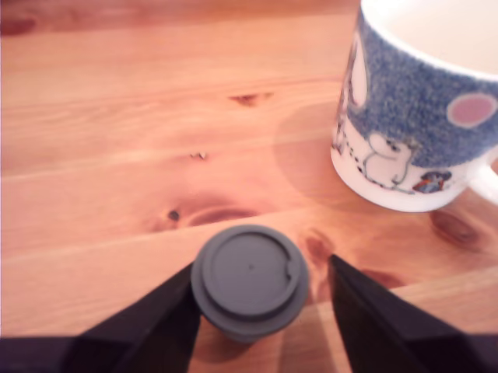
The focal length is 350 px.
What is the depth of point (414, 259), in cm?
15.8
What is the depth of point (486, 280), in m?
0.154
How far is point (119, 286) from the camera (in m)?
0.143
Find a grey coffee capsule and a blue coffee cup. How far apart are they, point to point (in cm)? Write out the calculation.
Grey coffee capsule: at (250, 282), depth ≈ 10.3 cm
Blue coffee cup: at (413, 117), depth ≈ 12.9 cm
Gap across the image ≈ 8.0 cm
Depth gap = 12.9 - 10.3 = 2.6 cm
Total distance = √(gap across the image² + depth gap²) = √(8.0² + 2.6²) = 8.4 cm
